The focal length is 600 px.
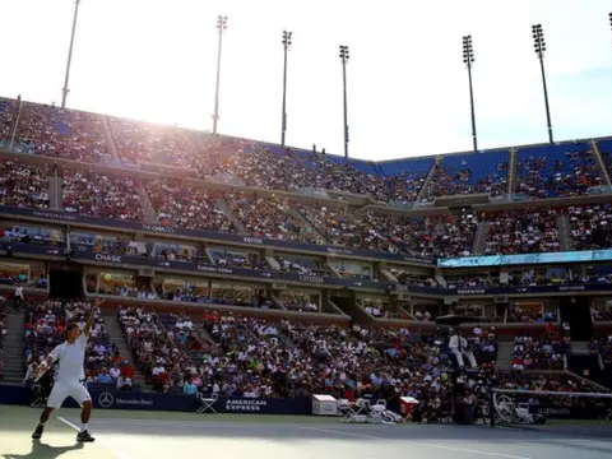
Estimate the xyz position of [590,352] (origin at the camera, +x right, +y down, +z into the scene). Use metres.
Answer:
(18.63, 8.06, 40.17)

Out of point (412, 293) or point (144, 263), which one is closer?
point (144, 263)

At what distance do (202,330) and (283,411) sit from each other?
10.0 metres

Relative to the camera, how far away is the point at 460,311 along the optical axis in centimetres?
5031

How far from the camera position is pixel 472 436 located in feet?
50.6

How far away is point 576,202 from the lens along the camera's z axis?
177ft

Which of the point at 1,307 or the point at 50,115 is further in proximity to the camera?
the point at 50,115

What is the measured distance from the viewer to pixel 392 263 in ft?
166

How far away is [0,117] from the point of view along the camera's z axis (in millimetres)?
49944

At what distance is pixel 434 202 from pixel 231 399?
38.7m

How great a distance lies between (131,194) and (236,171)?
37.0 ft

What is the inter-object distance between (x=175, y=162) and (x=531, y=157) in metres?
36.2

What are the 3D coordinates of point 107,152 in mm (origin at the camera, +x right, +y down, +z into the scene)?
(-16569, -6444, 49808)

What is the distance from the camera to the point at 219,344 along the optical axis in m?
33.2

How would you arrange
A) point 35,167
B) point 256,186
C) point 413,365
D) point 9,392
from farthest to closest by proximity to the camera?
point 256,186 > point 35,167 > point 413,365 > point 9,392

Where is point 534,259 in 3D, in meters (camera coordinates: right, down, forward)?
(18.46, 2.42, 49.39)

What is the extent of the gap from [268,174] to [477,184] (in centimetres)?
2098

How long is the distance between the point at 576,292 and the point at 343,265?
1773 centimetres

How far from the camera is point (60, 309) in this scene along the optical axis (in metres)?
31.4

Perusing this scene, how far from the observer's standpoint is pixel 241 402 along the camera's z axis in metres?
25.5

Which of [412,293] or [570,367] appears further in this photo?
[412,293]

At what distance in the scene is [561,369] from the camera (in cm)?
3912

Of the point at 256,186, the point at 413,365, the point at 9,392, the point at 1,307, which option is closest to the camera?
the point at 9,392
